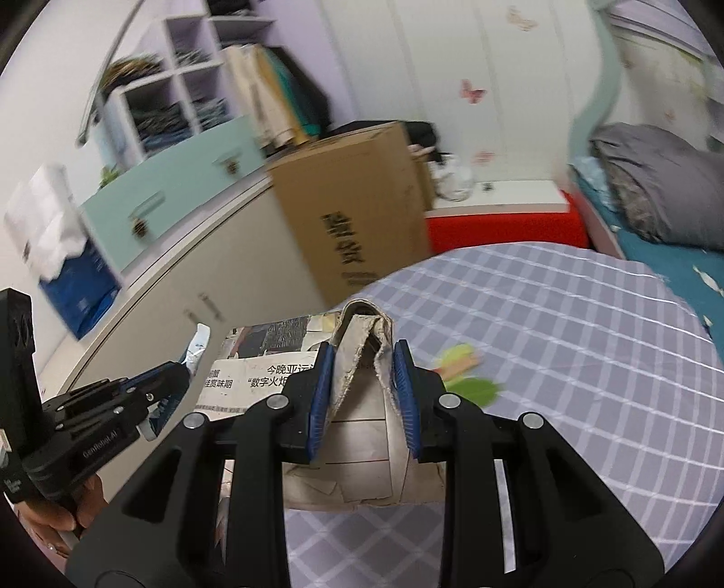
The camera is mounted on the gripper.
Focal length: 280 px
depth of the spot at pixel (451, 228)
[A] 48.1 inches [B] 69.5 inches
A
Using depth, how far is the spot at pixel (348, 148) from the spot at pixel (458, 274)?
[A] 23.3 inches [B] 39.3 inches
A
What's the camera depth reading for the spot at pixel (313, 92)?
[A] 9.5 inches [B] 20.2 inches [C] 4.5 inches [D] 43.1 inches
D
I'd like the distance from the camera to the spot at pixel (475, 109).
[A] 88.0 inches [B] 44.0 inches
B
